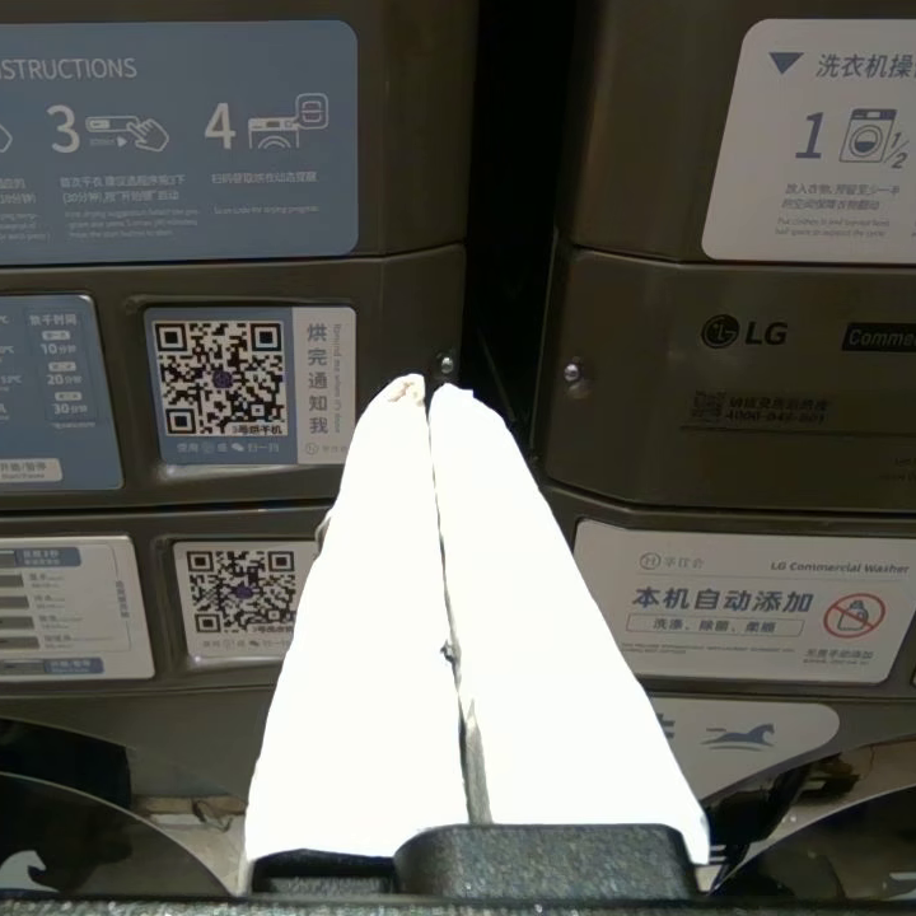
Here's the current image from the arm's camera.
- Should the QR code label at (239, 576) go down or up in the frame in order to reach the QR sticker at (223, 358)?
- Up.
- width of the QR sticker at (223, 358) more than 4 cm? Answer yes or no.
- Yes.
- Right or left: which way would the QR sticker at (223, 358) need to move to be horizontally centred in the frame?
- Right.
